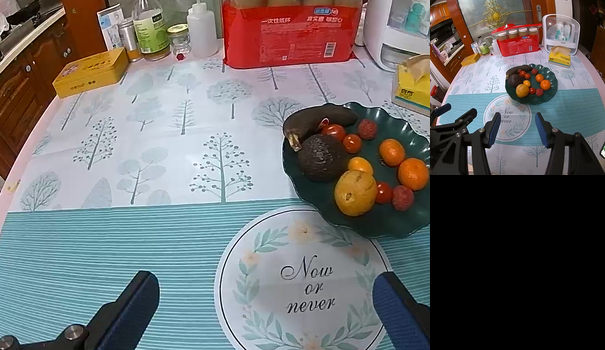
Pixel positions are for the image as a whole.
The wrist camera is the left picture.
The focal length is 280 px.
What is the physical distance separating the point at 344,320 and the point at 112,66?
633 mm

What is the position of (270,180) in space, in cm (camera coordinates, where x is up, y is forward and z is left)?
(-0.7, 36.3, -7.3)

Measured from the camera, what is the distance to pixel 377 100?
44.7 cm

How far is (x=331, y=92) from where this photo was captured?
0.473m

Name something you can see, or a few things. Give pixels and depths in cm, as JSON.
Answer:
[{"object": "dark green plate", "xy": [420, 222], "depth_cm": 26.6}, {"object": "round worktop", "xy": [183, 164], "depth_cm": 40.4}]

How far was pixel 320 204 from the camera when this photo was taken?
30.9cm

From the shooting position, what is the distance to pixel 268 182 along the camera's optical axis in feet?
1.188

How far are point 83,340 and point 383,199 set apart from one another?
1.116 feet

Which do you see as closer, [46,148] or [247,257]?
[247,257]

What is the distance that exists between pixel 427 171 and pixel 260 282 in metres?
0.264

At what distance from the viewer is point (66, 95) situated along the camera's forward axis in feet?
1.997

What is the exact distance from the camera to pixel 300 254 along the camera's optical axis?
29.3 cm

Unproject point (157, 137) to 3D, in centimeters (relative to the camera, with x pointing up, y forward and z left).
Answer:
(6.1, 44.9, 9.6)

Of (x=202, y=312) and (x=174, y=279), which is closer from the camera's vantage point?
(x=202, y=312)

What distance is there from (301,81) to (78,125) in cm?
45.6

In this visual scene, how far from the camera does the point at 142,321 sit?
0.309 feet

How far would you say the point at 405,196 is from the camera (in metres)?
0.283
